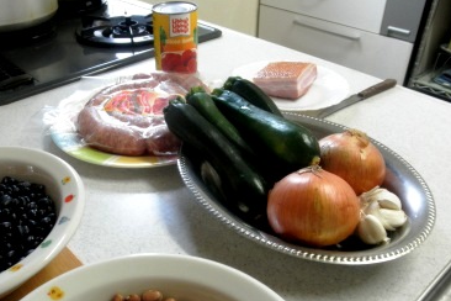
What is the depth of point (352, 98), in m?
0.70
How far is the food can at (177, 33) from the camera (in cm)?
81.3
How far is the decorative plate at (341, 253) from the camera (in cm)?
54.0
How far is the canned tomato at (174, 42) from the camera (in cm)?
81.3
